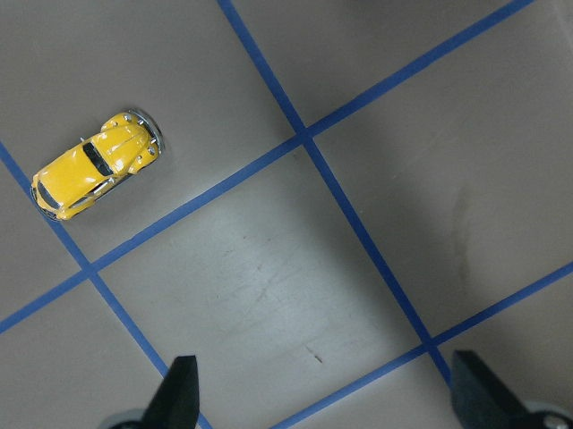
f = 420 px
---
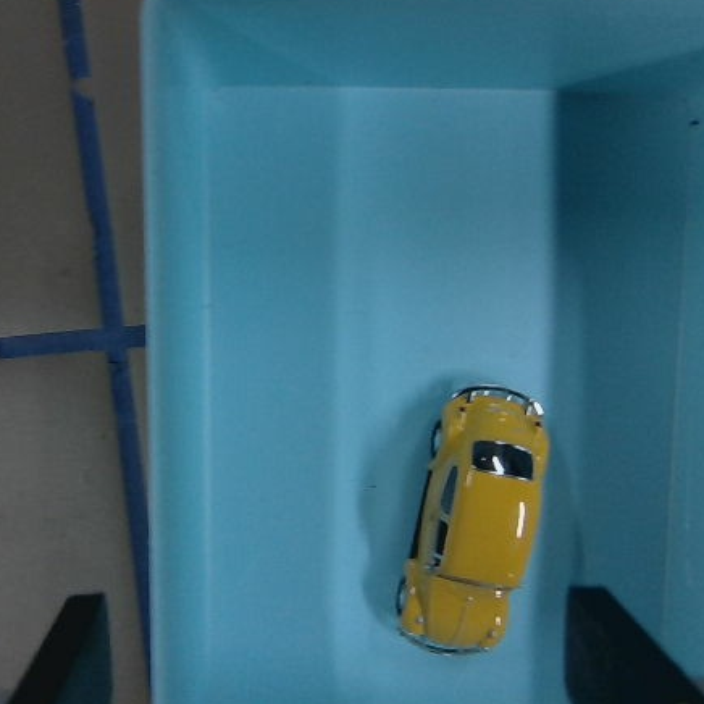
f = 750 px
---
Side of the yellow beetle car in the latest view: right.
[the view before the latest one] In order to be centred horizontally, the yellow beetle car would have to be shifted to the right.
